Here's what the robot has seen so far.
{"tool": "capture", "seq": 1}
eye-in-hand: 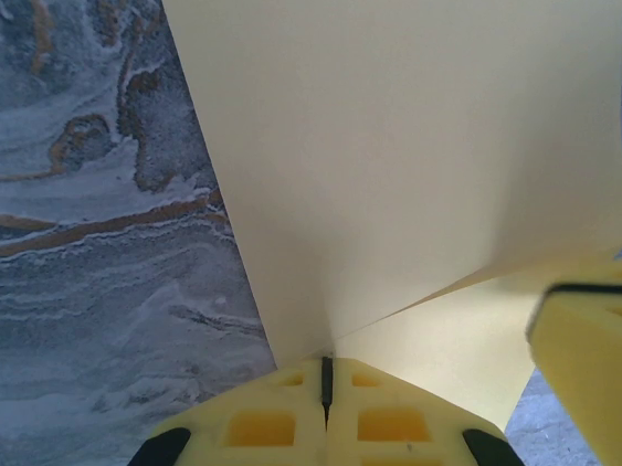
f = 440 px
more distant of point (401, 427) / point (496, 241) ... Point (496, 241).
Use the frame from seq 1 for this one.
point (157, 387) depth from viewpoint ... 0.08 metres.
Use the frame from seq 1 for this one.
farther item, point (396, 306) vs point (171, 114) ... Point (396, 306).
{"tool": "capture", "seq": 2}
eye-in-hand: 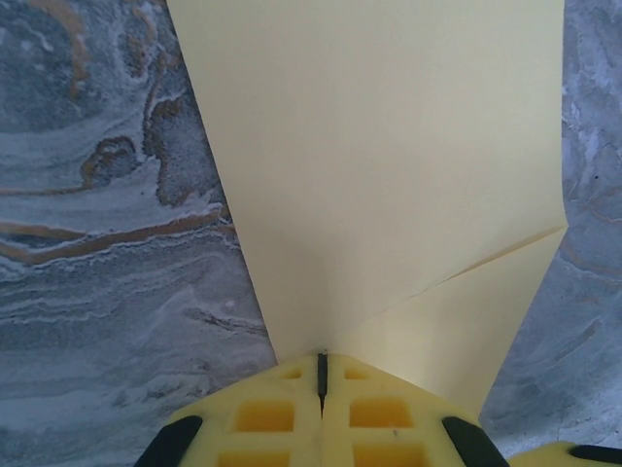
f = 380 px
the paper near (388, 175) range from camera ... 0.09 metres.
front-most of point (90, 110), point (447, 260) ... Point (90, 110).
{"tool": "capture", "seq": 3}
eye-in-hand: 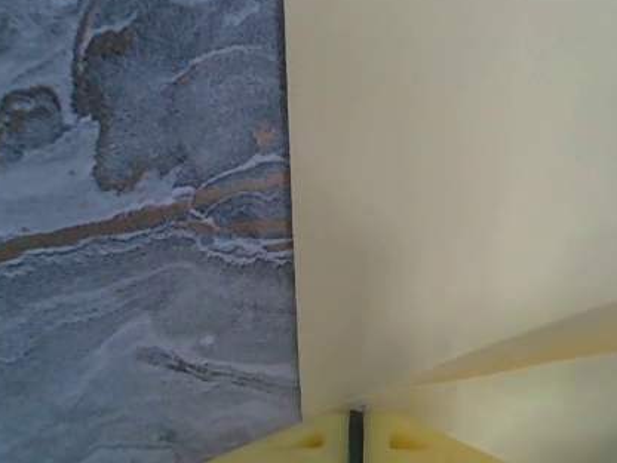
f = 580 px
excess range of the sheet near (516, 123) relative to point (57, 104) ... 0.02 metres.
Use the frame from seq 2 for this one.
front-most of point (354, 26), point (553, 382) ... Point (354, 26).
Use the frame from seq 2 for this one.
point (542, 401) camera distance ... 0.14 metres.
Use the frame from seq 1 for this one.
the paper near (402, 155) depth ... 0.08 metres.
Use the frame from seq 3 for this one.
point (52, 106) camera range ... 0.07 metres.
